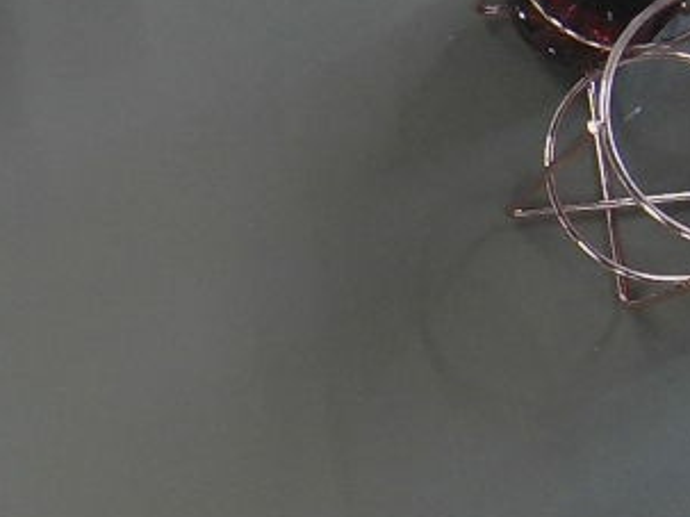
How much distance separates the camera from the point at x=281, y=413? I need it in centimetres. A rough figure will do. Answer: Close to 43 cm.
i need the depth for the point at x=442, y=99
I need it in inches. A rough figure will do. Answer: The camera is 18 in from the point at x=442, y=99.
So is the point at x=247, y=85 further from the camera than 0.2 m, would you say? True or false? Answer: True.
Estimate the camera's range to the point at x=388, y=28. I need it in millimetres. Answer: 465 mm, roughly.
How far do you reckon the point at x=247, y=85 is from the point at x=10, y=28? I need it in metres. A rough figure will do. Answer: Approximately 0.10 m.
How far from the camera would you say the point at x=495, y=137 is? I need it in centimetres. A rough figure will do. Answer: I'd say 46 cm.
